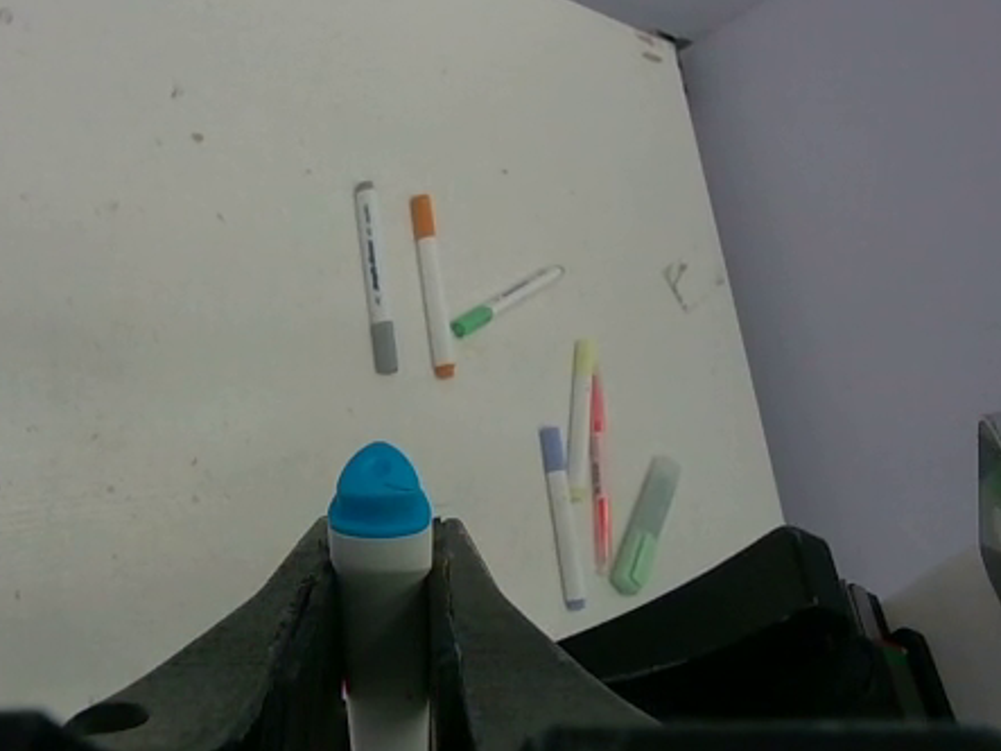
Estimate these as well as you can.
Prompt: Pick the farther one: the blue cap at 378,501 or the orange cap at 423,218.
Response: The orange cap

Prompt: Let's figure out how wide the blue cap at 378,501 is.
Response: 1.1 cm

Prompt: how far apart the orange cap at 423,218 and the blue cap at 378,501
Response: 48.2 cm

